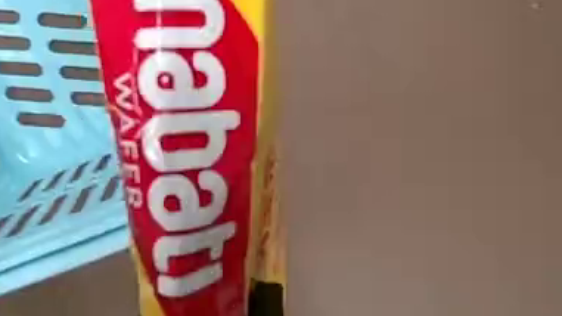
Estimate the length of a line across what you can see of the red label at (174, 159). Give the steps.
Physical span ≈ 2.1 cm
Edges: (123, 167), (254, 148)
Span in pixels = √((254 − 123)² + (167 − 148)²) = 132 px
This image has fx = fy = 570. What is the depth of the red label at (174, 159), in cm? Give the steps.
Depth = focal length × physical span / span in pixels = 570 × 2.1 / 132 = 9.1 cm
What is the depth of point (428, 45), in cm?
46.3
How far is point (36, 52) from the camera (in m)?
0.449
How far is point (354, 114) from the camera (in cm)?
46.9
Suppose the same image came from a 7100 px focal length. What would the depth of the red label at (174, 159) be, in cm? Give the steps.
Depth = focal length × physical span / span in pixels = 7100 × 2.1 / 132 = 113.0 cm
